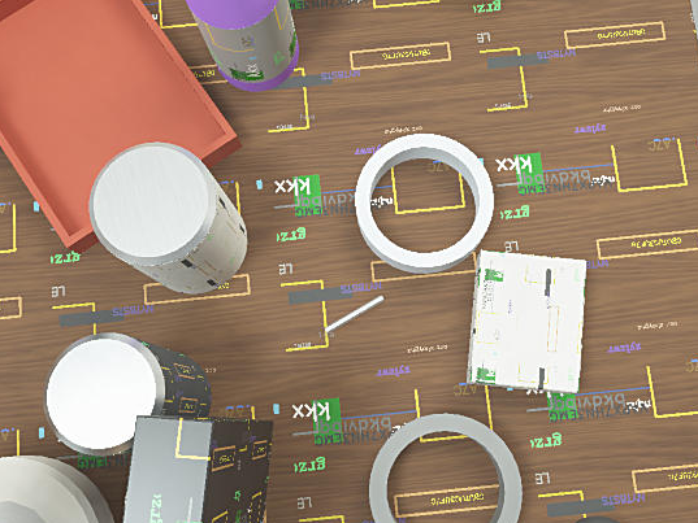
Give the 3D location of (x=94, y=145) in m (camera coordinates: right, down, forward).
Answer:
(-0.185, -0.084, 0.577)

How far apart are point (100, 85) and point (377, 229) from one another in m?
0.23

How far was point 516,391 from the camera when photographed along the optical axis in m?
0.53

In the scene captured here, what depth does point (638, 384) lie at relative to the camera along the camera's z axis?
20.76 inches

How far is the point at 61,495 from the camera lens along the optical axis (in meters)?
0.50

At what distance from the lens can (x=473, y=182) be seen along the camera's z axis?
545 mm

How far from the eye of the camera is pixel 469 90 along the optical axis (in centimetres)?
57.6

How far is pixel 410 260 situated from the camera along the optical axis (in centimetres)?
52.8

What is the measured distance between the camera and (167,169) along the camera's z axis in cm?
45.8

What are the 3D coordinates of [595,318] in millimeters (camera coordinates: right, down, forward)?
(172, 40, 538)

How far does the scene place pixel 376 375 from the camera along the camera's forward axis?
1.762 ft

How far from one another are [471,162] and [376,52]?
4.63 inches

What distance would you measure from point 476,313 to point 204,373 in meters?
0.19

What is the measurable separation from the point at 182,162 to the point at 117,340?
0.356ft

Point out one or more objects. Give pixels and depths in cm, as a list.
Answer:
- can (168, 218): 45.2 cm
- tray (78, 86): 58.7 cm
- box (527, 322): 51.4 cm
